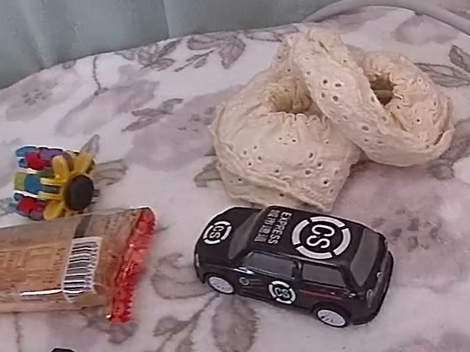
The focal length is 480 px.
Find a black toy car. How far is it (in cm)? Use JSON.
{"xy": [328, 266], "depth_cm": 14.7}
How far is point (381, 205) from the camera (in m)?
0.191
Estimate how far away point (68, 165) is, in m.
0.200
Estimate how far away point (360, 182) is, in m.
0.201
